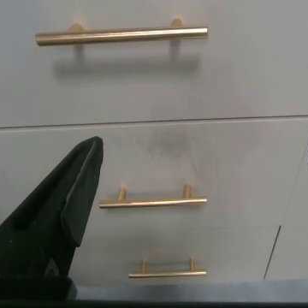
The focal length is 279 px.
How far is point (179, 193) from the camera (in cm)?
38.5
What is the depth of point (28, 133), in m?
0.306
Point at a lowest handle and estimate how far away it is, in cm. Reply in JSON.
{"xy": [169, 273], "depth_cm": 54.0}
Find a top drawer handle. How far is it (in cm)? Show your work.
Pixel: (122, 36)
Endpoints: (36, 35), (206, 27)
Size in the image = √((206 − 36)² + (35 − 27)²) = 170 px
Physical size ≈ 13.0 cm
Depth = focal length × physical size / size in the image = 279 × 13.0 / 170 = 21.3 cm
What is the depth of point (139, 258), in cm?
52.1
